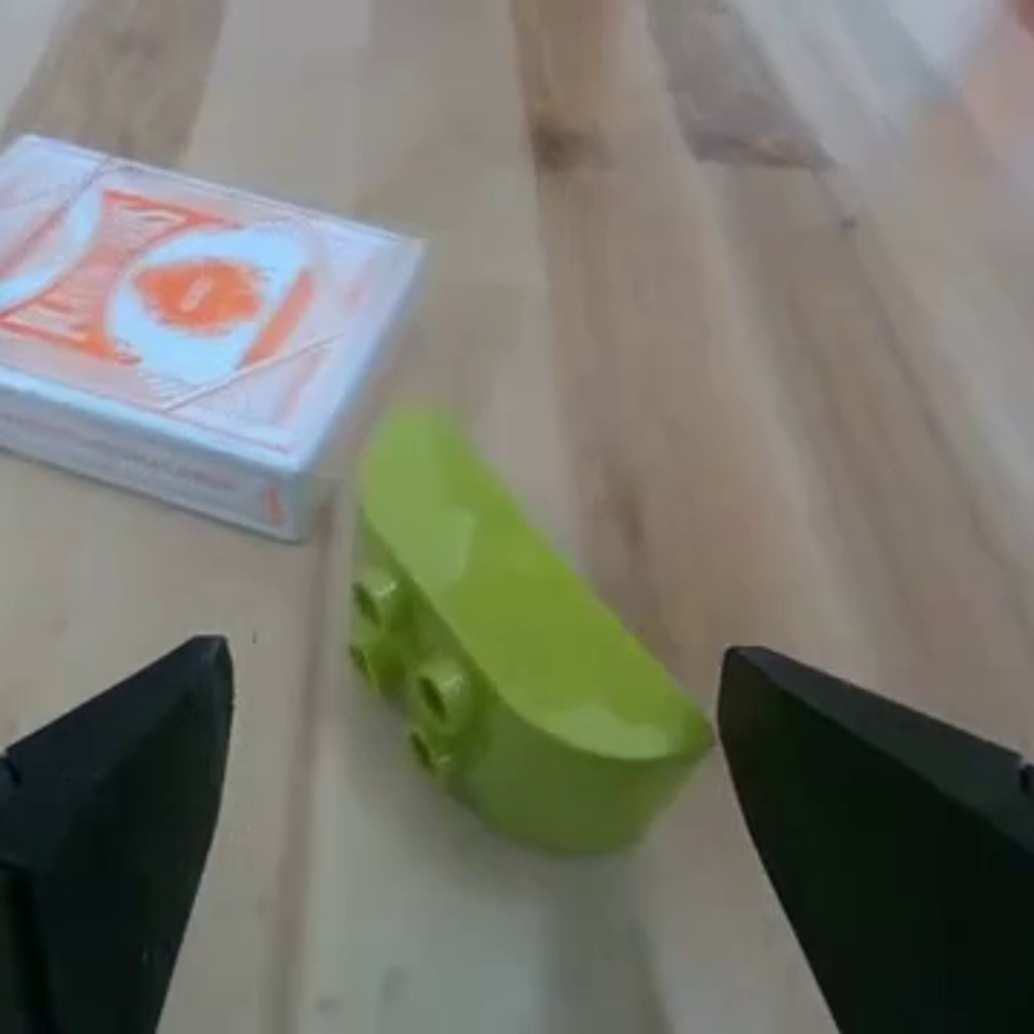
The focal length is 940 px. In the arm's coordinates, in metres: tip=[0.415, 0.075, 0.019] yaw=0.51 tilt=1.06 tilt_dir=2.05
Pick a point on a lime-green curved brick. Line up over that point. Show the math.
Lime-green curved brick: pixel (512, 667)
Spot straight below the gripper: (479, 697)
Error right in the image ~ 0.003 m
Error up in the image ~ 0.002 m
Image right, in the arm's axes = (cos(yaw), sin(yaw)) = (cos(0.51), sin(0.51)) = (0.873, 0.488)
Image up, in the arm's axes = (-sin(yaw), cos(yaw)) = (-0.488, 0.873)
Move = error right * image right + error up * image up = 0.003 * (0.873, 0.488) + 0.002 * (-0.488, 0.873) = (0.002, 0.003) m
Target = tip + move = (0.415, 0.075) + (0.002, 0.003) = (0.417, 0.078) m
Distance to move = sqrt(0.002**2 + 0.003**2) = 0.004 m
Lined up before moving (within 0.02 m)? 0.004 < 0.02, so yes
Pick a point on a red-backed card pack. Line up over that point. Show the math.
Red-backed card pack: pixel (127, 323)
Spot straight below the gripper: (479, 697)
Error right in the image ~ -0.057 m
Error up in the image ~ 0.077 m
Image right, in the arm's axes = (cos(yaw), sin(yaw)) = (cos(0.51), sin(0.51)) = (0.873, 0.488)
Image up, in the arm's axes = (-sin(yaw), cos(yaw)) = (-0.488, 0.873)
Move = error right * image right + error up * image up = -0.057 * (0.873, 0.488) + 0.077 * (-0.488, 0.873) = (-0.087, 0.039) m
Target = tip + move = (0.415, 0.075) + (-0.087, 0.039) = (0.328, 0.114) m
Distance to move = sqrt((-0.087)**2 + 0.039**2) = 0.095 m
Lined up before moving (within 0.02 m)? 0.095 >= 0.02, so no
